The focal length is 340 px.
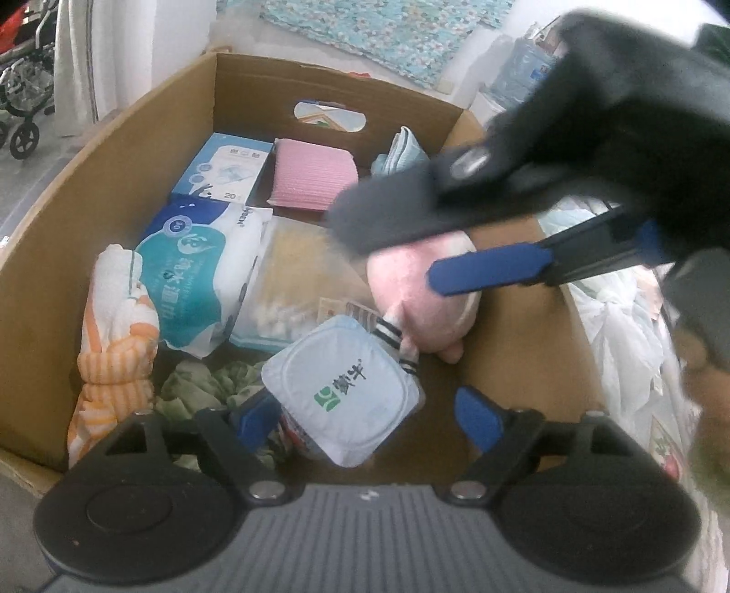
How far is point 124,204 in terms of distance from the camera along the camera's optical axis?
176mm

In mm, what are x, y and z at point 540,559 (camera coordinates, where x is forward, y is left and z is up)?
(38, -27, -39)

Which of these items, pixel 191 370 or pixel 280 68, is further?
pixel 280 68

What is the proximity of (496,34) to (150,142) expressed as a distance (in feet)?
5.895

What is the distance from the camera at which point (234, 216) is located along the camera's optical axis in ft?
0.729

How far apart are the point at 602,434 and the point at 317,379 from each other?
114mm

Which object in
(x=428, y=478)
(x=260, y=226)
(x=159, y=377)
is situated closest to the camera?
(x=159, y=377)

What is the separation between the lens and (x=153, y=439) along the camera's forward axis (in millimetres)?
74

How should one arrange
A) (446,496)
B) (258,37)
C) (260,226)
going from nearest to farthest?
(446,496) < (260,226) < (258,37)

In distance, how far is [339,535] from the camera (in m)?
0.049

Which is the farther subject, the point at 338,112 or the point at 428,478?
the point at 338,112

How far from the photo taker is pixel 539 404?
0.559 feet

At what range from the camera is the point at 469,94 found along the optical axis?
1.488 metres

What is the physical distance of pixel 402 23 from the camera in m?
1.189

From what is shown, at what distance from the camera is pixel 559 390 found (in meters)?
0.158

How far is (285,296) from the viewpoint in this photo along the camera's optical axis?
0.204 metres

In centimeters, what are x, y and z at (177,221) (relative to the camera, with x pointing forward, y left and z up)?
(20.5, 13.2, 6.3)

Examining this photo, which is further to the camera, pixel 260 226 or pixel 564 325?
pixel 260 226

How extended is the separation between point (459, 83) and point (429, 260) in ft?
5.847

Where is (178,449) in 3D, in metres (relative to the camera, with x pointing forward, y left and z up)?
(0.082, 0.055, -0.040)

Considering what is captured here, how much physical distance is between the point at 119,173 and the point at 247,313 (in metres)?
0.128

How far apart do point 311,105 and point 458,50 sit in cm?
155.5

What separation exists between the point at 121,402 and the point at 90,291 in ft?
0.199
